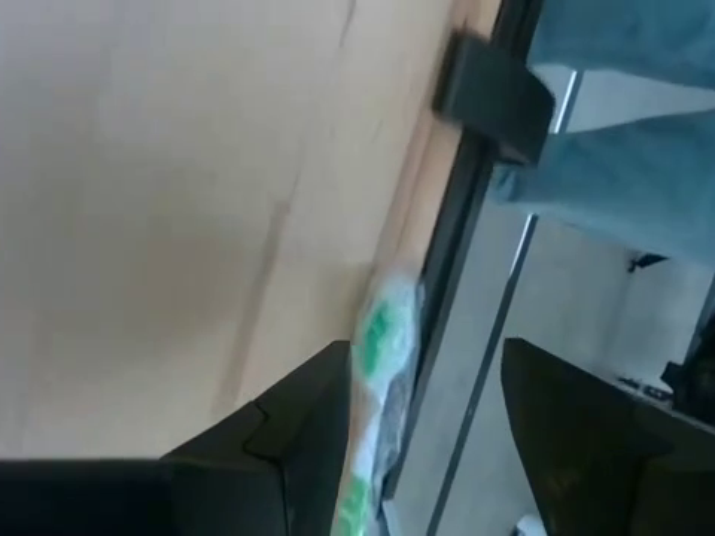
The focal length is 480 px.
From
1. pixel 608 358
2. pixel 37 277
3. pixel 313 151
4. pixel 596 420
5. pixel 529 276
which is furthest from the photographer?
pixel 608 358

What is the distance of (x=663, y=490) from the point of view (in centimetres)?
5.2

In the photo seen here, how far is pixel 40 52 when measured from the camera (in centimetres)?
8.2

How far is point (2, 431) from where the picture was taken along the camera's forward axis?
0.09 metres

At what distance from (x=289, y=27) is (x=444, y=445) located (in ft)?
5.79

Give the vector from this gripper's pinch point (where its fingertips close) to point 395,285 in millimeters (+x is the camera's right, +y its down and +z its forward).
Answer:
(-6, -15, 32)

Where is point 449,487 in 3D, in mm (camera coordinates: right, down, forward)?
(344, 823, 1774)

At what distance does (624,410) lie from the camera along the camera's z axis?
0.223 ft

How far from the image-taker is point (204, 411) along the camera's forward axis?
11.8 cm

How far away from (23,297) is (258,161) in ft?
0.17

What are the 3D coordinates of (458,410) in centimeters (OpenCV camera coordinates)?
(35.8, 50.5, 168.9)

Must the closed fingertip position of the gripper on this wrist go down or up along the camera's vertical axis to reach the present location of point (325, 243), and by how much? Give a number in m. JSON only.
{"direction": "up", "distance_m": 0.027}

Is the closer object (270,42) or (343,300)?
(270,42)

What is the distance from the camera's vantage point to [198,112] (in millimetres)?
100

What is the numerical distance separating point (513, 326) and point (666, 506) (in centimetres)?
169.8

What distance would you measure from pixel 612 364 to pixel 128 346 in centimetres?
243.8

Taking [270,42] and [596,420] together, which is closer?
[596,420]

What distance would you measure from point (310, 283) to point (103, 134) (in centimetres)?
5.8

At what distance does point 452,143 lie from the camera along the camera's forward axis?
147mm

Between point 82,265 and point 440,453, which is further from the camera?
point 440,453

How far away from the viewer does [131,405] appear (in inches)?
4.17

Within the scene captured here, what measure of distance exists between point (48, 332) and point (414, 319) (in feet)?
0.29

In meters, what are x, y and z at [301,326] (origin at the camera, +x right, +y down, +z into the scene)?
(-0.015, 0.016, 0.130)

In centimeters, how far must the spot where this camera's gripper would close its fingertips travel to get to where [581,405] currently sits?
4.1

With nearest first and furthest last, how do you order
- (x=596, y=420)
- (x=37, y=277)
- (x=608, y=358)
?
(x=596, y=420), (x=37, y=277), (x=608, y=358)

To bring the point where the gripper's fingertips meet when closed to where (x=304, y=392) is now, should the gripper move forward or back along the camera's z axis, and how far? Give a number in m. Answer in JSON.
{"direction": "back", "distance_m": 0.031}

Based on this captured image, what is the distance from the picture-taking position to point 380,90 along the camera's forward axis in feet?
0.42
